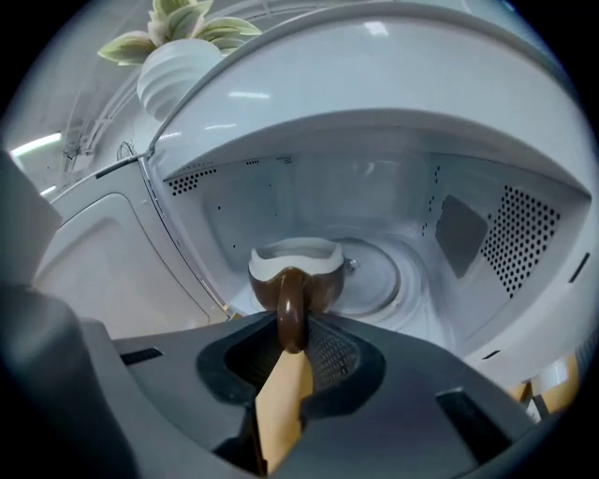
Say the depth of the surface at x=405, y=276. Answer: 7.1 in
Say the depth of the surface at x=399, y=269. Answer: 7.7 in
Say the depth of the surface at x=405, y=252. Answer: 8.8 in
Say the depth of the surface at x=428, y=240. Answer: 7.3 in
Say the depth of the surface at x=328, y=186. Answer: 12.0 in
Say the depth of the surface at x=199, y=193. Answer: 5.2 in
